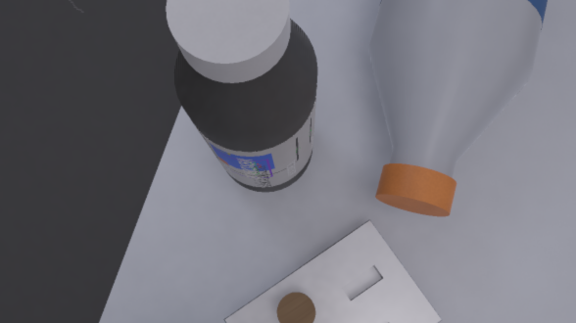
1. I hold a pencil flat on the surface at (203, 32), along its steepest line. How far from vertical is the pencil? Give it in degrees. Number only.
90
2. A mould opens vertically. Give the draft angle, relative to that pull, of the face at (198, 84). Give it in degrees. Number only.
19
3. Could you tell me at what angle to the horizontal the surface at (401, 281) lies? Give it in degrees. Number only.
0
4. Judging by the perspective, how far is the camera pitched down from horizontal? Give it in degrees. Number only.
78
